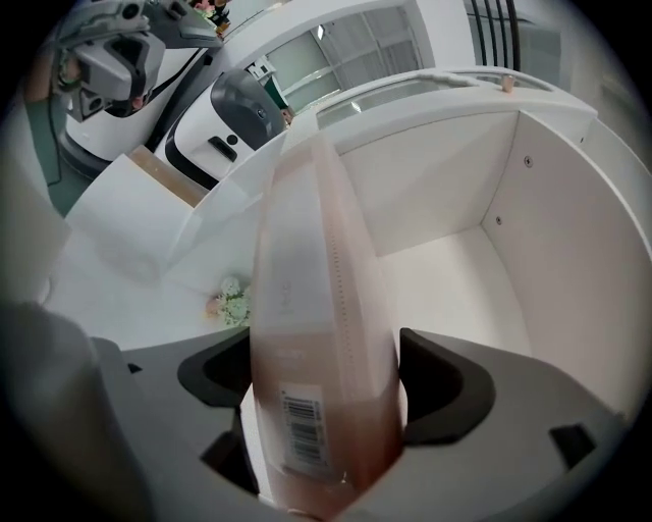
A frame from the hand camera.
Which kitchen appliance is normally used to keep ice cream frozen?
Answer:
A freezer
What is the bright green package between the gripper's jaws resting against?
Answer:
The package between the jaws is pale pink, not bright green.
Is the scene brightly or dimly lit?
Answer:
Brightly
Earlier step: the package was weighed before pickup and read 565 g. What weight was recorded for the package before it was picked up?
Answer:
565 g
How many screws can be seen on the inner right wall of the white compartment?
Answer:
Two screws
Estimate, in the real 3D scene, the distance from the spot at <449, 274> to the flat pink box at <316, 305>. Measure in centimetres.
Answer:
27.6 cm
